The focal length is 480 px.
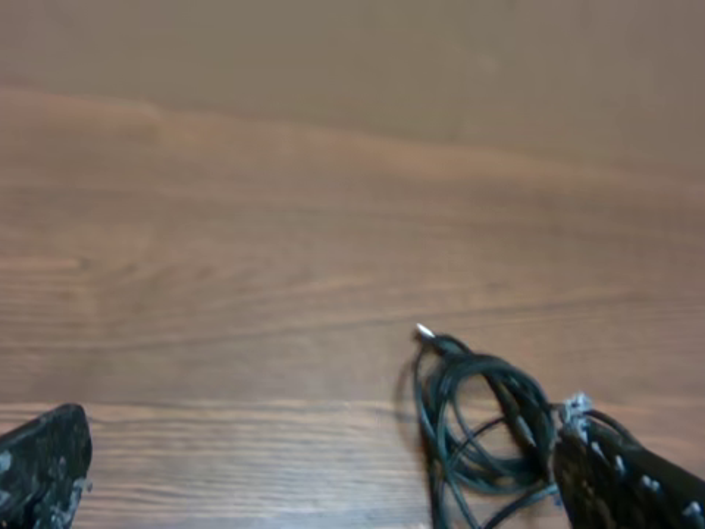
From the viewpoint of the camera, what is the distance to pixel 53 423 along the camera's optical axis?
8.1 cm

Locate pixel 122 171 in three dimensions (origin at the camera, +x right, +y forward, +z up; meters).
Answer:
(-0.220, 0.445, 0.089)

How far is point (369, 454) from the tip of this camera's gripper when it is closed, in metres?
0.236

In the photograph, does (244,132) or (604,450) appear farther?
(244,132)

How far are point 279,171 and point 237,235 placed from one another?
0.373 ft

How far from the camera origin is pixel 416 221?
1.648ft

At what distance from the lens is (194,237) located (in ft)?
1.339

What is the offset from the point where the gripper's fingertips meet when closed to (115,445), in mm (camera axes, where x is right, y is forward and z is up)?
(-135, 180, -74)

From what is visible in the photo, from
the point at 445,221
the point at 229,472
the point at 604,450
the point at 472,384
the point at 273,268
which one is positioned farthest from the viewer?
the point at 445,221

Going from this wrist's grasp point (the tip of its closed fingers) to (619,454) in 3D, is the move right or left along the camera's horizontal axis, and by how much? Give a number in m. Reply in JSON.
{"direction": "right", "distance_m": 0.048}

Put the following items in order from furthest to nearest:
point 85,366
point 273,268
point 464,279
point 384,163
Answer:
point 384,163 → point 464,279 → point 273,268 → point 85,366

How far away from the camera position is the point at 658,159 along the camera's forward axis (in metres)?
0.727

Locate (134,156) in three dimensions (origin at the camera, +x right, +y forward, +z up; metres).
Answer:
(-0.218, 0.465, 0.108)

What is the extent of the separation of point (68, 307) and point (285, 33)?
0.361 meters

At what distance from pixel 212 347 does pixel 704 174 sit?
31.44 inches

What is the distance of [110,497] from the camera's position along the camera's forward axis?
25.6 centimetres

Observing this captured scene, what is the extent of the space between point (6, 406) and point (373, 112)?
48.4 cm

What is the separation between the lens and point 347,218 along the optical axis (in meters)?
0.476

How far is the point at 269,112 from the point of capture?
57.4 cm

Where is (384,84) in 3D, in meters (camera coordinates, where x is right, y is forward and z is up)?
(0.037, 0.574, 0.216)

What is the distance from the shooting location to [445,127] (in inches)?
24.77

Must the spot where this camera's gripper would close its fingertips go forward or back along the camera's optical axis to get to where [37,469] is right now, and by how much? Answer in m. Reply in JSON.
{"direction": "back", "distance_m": 0.019}

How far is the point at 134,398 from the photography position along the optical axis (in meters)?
0.297

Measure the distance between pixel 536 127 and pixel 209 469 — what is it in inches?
23.09

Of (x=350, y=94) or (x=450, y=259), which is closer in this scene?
(x=450, y=259)

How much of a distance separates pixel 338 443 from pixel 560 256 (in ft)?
1.099
